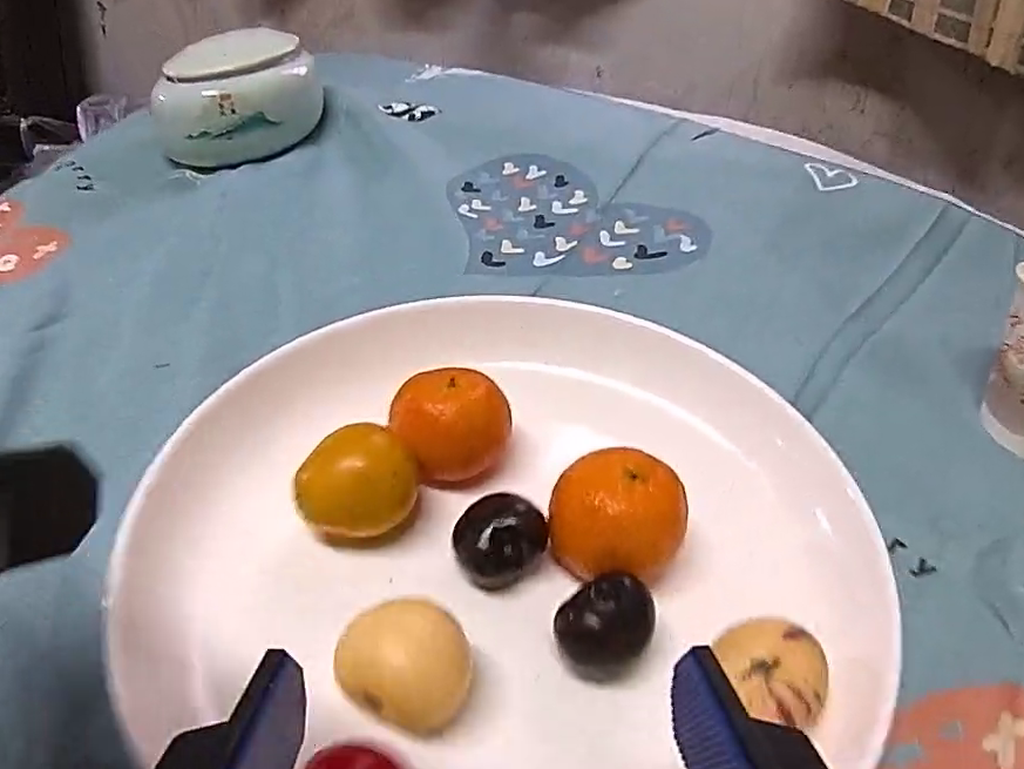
How wide is the yellow-orange fruit located at 357,481 from the gripper's point of view? Reply in plain English. -> About 4.3 centimeters.
Of the pale yellow fruit located at 404,663 and the white plate located at 761,440, which has the smaller depth? Reply in plain English. -> The pale yellow fruit is nearer the lens.
Let me know the depth of the yellow-orange fruit located at 357,481. Reply in plain English. -> 23.1 centimeters, roughly.
What's the camera depth reading for the speckled fruit located at 773,666? Reply in plain English. -> Around 18.8 centimeters.
